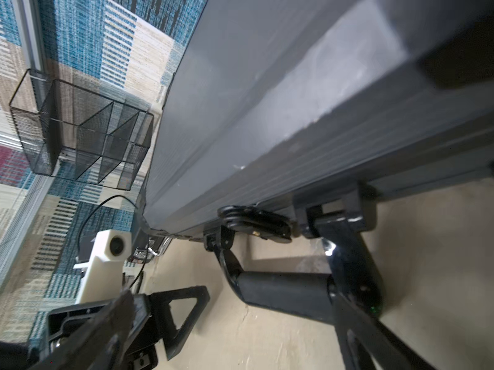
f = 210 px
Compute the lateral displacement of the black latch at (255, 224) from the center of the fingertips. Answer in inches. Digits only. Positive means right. 0.5
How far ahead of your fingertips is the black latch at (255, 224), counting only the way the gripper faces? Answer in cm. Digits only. 4.3
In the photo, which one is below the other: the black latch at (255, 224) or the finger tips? the finger tips
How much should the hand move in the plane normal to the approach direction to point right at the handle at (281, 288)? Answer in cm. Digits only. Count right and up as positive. (2.9, -3.0)
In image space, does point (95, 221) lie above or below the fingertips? above
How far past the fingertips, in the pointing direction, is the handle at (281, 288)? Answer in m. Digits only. 0.031
